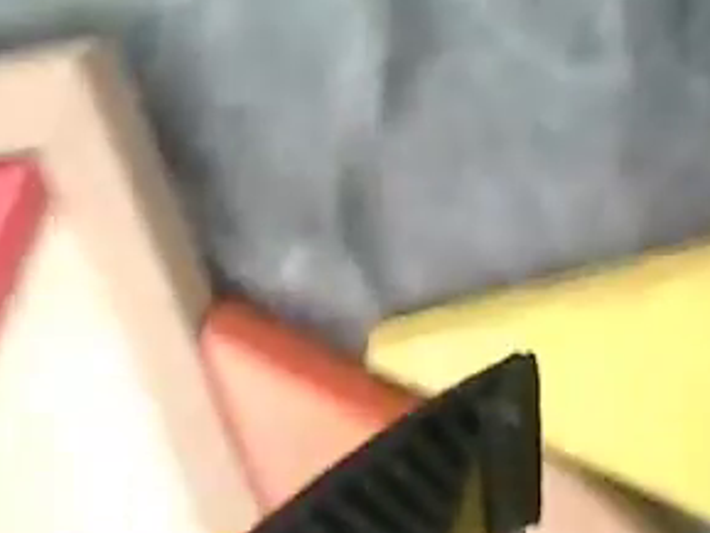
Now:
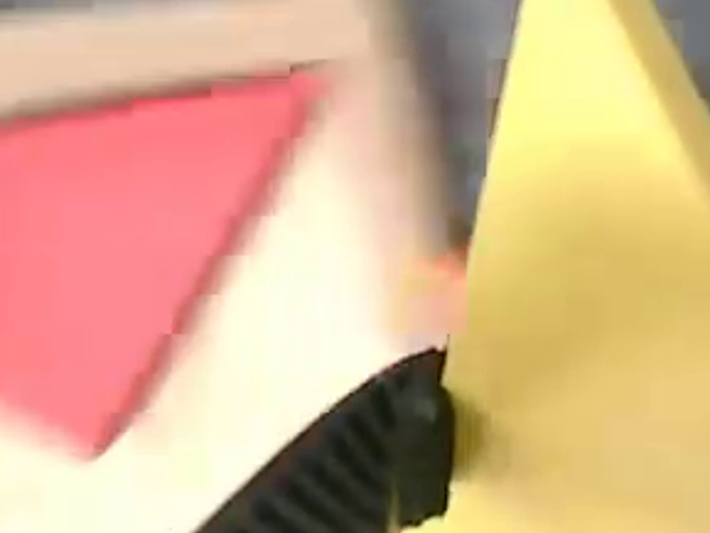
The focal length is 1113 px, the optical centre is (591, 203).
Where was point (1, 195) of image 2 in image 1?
out of view
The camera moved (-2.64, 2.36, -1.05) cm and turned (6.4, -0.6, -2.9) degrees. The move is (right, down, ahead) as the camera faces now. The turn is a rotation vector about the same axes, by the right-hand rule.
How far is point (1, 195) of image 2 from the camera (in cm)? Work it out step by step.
Same point in image 1: out of view, so can't triangulate
Depth by eye ~ 15.1 cm
